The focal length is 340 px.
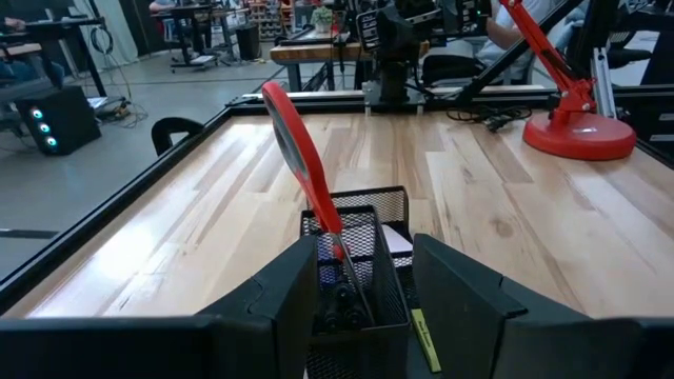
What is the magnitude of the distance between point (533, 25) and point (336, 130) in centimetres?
36.7

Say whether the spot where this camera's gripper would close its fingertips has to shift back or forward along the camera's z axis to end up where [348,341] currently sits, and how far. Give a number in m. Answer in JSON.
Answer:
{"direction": "forward", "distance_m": 0.065}

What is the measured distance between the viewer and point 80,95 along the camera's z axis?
3.026 meters

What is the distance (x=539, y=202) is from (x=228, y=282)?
0.364 metres

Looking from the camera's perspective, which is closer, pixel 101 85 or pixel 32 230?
pixel 32 230

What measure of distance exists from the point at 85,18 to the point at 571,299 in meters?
4.775

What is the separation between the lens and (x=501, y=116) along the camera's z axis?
637mm

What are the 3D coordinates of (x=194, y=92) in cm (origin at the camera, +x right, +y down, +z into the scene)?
(-176.4, -122.1, 413.3)

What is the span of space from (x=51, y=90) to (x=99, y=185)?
1265 mm

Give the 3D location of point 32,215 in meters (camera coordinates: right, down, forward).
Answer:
(-1.945, 0.145, 2.136)

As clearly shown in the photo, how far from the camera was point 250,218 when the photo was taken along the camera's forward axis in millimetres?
418

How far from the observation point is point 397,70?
0.695 metres

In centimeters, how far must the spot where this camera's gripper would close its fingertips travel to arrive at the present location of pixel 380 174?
38.9

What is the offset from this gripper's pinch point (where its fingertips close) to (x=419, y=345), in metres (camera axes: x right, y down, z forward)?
(0.051, 0.097, 0.148)

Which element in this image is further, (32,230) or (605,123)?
(32,230)

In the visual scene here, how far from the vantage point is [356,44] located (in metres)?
1.688

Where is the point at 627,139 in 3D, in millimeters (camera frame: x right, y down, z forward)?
(415, -76, 486)

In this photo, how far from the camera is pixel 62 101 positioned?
2.866m

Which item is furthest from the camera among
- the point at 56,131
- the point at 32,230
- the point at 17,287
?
the point at 56,131

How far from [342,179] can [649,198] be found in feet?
1.221

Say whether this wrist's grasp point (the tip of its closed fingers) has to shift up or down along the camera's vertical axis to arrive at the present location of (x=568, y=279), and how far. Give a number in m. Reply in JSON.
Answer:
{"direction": "down", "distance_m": 0.059}

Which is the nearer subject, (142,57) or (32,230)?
(32,230)

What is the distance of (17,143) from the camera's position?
127.86 inches

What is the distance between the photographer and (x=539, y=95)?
710mm

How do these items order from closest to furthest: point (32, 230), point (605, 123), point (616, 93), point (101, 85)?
point (605, 123), point (616, 93), point (32, 230), point (101, 85)

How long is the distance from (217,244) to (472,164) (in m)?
0.365

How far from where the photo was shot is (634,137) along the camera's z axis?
495 millimetres
